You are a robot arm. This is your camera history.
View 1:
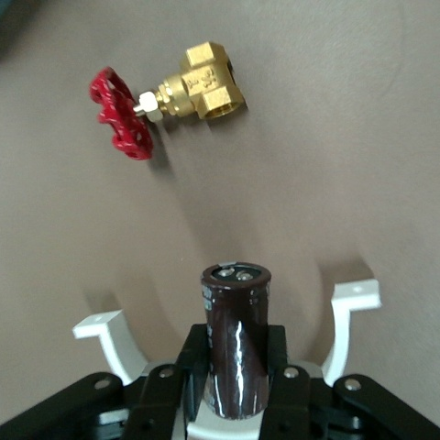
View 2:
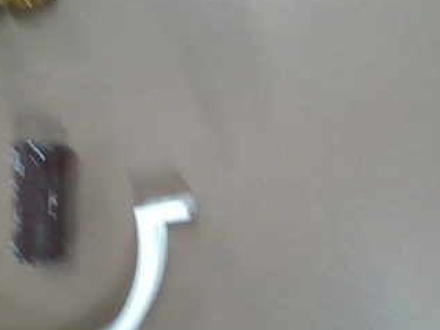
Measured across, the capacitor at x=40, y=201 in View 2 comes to 3.3 centimetres.
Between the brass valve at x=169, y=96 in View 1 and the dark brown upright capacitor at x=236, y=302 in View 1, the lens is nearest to the dark brown upright capacitor.
